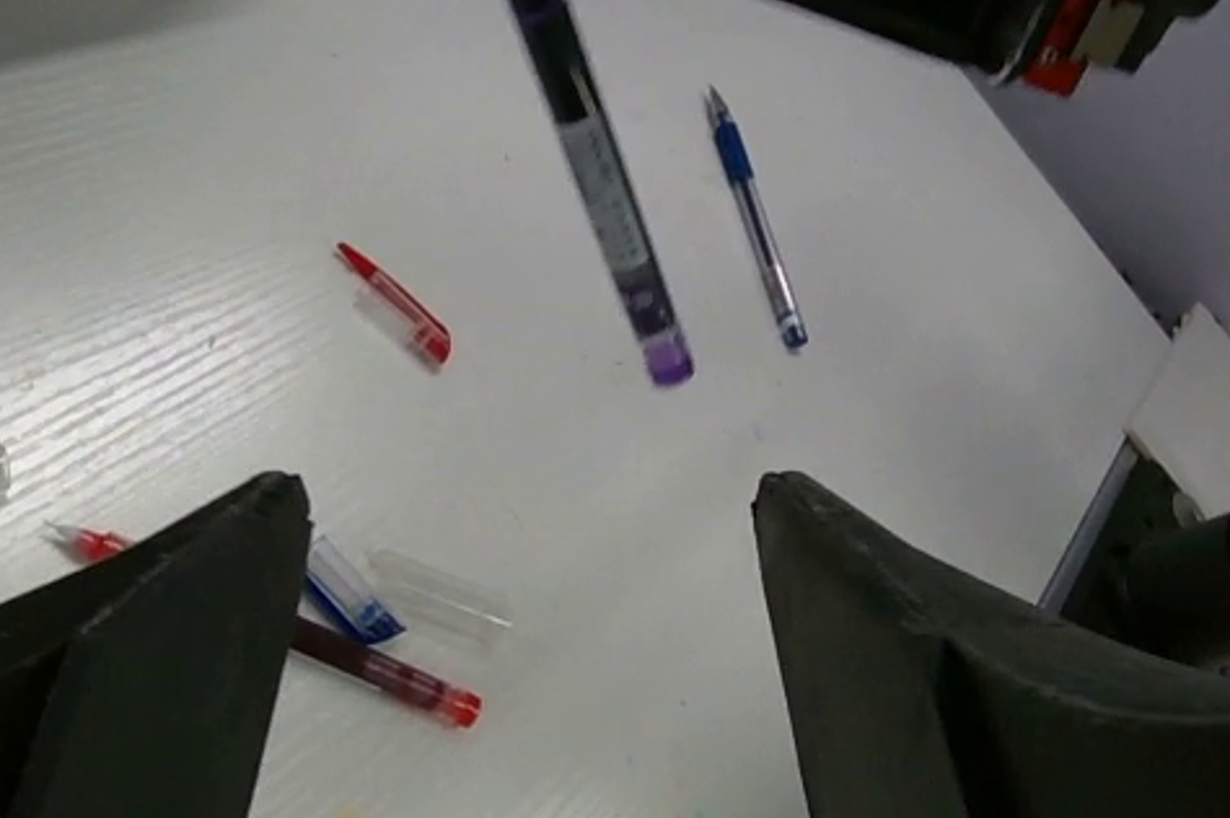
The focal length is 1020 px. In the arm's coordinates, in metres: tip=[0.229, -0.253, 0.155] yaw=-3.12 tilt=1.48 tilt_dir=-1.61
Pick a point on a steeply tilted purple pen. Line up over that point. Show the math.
Steeply tilted purple pen: at (599, 172)
Going straight down, the gripper lands at: (256, 714)
Error right in the picture ≈ 0.006 m
Error up in the picture ≈ 0.055 m
Picture right, in the arm's axes = (cos(yaw), sin(yaw)) = (cos(-3.12), sin(-3.12)) = (-1.000, -0.022)
Picture up, in the arm's axes = (-sin(yaw), cos(yaw)) = (0.022, -1.000)
Move = error right × picture right + error up × picture up = 0.006 × (-1.000, -0.022) + 0.055 × (0.022, -1.000) = (-0.005, -0.055) m
Goal = tip + move = (0.229, -0.253) + (-0.005, -0.055) = (0.224, -0.308) m
Distance to move = √((-0.005)² + (-0.055)²) = 0.055 m
Lined up before the move (within 0.02 m)? 0.055 ≥ 0.02, so no
